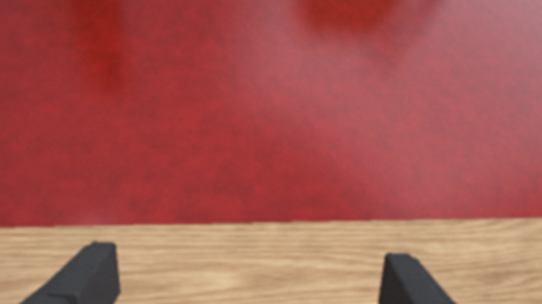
The gripper must shift which way to line up with pixel (197, 297), left or right?
Answer: Left.
how far ahead along the gripper direction is pixel (197, 297)
Answer: 10.6 in.
On which side, left or right, of the fingers is pixel (355, 279)?
Answer: Right.
How far forward until the jaws are level with pixel (355, 279)?
Answer: 13.0 in.
